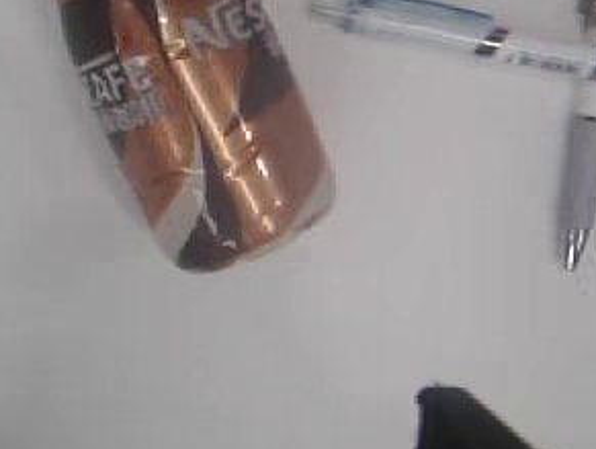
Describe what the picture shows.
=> A close view of a pale surface shows a glossy brown and copper package at the upper left, writing tools at the upper right and a black shape poking in from the bottom.
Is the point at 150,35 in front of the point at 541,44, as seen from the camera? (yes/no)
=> Yes.
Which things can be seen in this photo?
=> A shiny brown Nescafe package, two pens and a dark object at the bottom edge are on or above a pale surface.
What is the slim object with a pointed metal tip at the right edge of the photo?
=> a pen
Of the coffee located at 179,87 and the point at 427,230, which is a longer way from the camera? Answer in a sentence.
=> Measured from the camera, the farther of the coffee located at 179,87 and the point at 427,230 is the point at 427,230.
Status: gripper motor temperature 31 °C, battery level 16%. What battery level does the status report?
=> 16%
